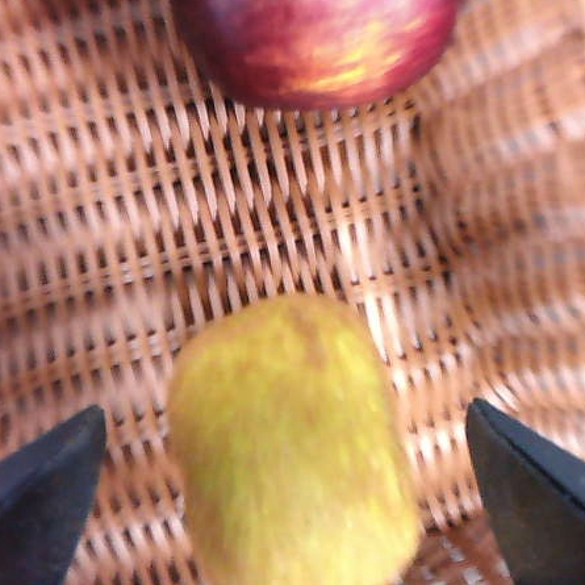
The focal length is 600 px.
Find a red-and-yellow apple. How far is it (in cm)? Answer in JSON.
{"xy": [312, 19], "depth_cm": 11.9}
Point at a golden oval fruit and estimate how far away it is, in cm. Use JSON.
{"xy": [292, 447], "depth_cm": 11.7}
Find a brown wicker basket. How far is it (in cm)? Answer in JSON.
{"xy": [57, 196], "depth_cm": 16.3}
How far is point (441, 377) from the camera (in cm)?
17.1
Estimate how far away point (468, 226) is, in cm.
16.1
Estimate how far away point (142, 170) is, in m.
0.165
